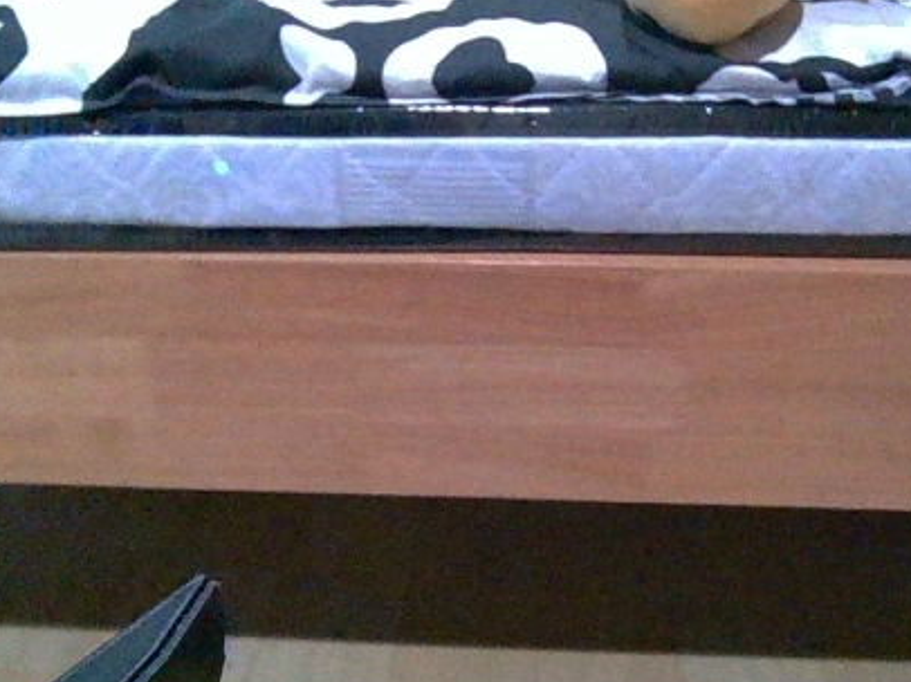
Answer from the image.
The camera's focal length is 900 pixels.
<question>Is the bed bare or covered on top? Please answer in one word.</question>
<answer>Covered</answer>
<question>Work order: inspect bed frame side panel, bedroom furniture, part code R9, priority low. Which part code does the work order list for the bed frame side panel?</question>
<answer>The work order lists part code R9.</answer>
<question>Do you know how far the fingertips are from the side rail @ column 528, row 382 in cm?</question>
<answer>The side rail @ column 528, row 382 is 45.0 centimeters away.</answer>
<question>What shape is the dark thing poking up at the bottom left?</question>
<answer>A pointed wedge</answer>
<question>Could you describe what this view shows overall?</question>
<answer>It shows the side of a bed from close up, with a black-and-white patterned cover on top, a pale quilted mattress and a wooden side panel. There is a dark gap beneath the panel, with light flooring below. A dark pointed object sticks up at the lower left, and part of something rounded and tan rests on the cover.</answer>
